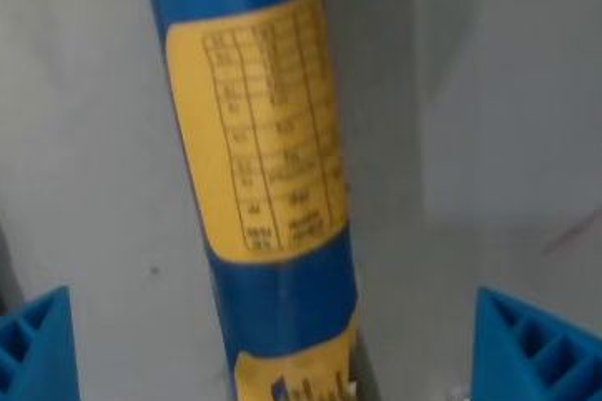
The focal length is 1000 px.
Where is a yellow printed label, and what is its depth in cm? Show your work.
Position in the image: (250, 74)
Edges: (242, 15), (283, 259)
Apparent size = √((283 − 242)² + (259 − 15)²) = 247 px
True size ≈ 4.9 cm
Depth = focal length × true size ÷ apparent size = 1000 × 4.9 ÷ 247 = 19.8 cm
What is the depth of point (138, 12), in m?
0.22
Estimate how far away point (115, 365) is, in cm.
25.3
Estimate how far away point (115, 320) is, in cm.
24.7
